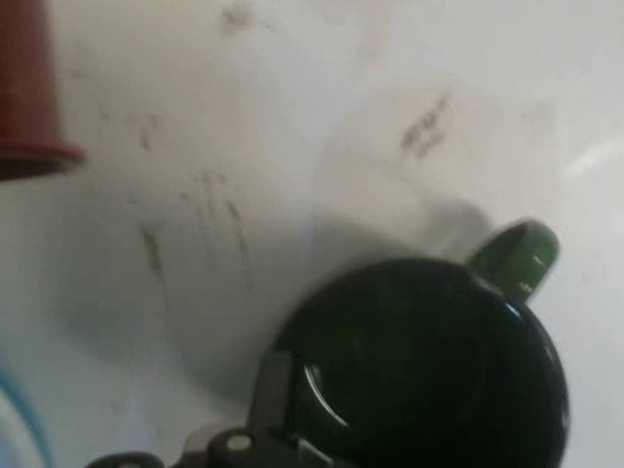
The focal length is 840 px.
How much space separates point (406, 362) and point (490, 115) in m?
0.100

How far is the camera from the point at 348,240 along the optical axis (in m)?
0.326

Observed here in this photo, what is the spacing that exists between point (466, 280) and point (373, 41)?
0.357 feet

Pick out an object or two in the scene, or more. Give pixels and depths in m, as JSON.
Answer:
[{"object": "mug", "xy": [434, 380], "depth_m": 0.302}]

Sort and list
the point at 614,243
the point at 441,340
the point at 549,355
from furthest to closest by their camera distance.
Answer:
the point at 614,243 > the point at 441,340 > the point at 549,355

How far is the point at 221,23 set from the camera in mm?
316

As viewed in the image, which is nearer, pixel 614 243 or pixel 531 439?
pixel 531 439

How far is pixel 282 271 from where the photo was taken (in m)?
0.327

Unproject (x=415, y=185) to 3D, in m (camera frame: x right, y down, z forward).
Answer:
(0.040, -0.019, 0.324)

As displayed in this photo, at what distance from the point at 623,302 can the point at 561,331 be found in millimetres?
26

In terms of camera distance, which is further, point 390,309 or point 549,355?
point 390,309

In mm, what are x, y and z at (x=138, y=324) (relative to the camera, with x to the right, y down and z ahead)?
(-67, 35, 328)

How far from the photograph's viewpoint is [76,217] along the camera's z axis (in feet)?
1.061

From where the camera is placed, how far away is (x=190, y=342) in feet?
1.081

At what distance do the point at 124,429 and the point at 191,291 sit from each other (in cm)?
6.0

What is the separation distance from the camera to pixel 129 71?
31.8cm

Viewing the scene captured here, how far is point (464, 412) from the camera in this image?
0.298 m

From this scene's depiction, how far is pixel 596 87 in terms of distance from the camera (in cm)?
32.1
